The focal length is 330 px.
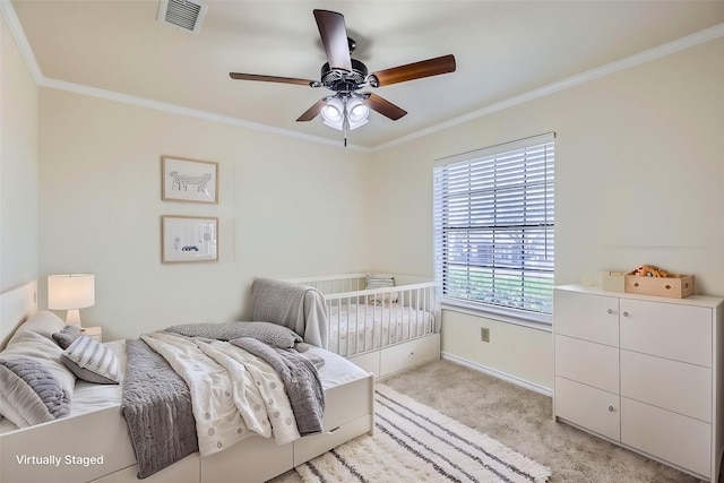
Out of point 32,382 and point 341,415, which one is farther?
point 341,415

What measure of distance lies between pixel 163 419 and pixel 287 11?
2039 millimetres

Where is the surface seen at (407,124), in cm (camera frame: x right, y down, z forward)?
(47, -120, 339)

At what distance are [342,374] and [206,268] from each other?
5.82ft

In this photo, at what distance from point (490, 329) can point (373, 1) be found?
8.80ft

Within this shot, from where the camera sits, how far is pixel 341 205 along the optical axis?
401 centimetres

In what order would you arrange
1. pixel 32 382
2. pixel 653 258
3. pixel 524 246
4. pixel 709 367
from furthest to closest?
pixel 524 246, pixel 653 258, pixel 709 367, pixel 32 382

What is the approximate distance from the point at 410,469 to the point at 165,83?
304 centimetres

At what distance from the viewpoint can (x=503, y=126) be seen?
2879 mm

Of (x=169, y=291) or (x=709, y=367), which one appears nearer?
(x=709, y=367)

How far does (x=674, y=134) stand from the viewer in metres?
2.02

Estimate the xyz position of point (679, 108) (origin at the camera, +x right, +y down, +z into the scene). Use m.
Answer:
(1.93, -0.81, 2.01)

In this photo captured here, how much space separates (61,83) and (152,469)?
2733 mm

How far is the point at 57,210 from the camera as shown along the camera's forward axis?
2457 mm

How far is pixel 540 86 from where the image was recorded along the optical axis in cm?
255

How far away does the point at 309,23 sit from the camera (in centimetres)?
178

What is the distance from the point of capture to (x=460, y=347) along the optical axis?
3289 mm

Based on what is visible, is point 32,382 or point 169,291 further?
point 169,291

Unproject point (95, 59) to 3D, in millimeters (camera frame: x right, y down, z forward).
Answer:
(-1733, -1185, 2145)

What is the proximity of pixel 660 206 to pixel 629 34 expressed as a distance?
1.04m

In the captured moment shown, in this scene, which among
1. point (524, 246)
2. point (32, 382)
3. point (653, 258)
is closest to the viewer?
point (32, 382)

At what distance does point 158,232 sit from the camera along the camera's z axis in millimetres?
2846

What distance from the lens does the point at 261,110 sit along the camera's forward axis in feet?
9.78
